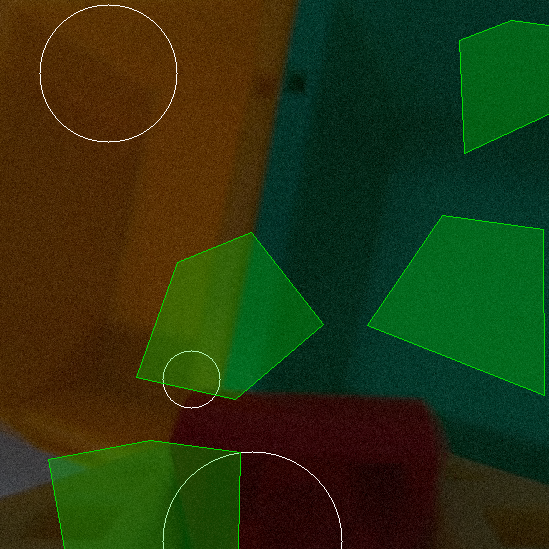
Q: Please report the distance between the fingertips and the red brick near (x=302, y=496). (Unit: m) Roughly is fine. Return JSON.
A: {"estimate_m": 0.02}
